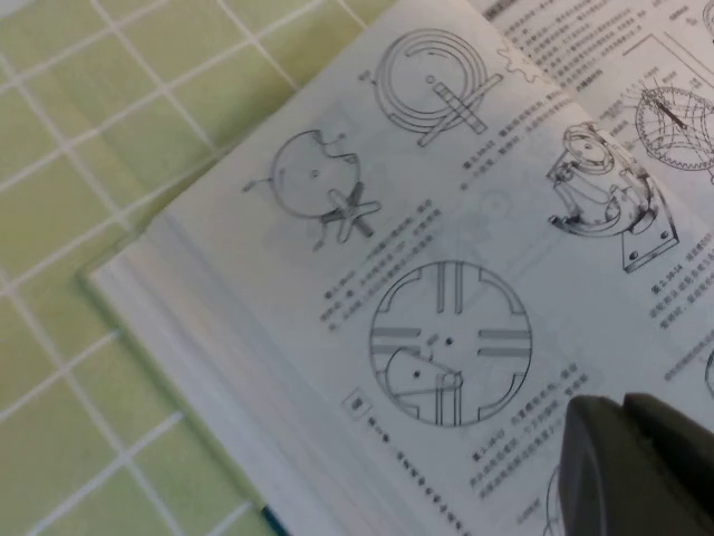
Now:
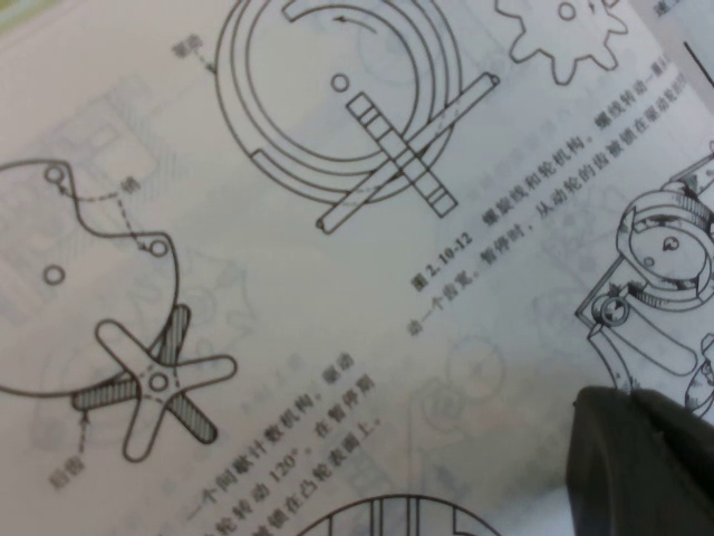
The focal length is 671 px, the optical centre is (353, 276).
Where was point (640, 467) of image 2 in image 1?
on the gripper
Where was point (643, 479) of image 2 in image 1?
on the gripper
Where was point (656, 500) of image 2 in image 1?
on the gripper
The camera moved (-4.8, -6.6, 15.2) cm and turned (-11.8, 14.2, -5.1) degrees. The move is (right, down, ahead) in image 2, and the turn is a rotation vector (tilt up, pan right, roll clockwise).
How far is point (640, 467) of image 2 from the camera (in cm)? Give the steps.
In image 1: it moves with the camera, so can't triangulate
Depth: about 8.8 cm
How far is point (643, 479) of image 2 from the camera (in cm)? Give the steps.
In image 1: it moves with the camera, so can't triangulate
Depth: about 8.5 cm
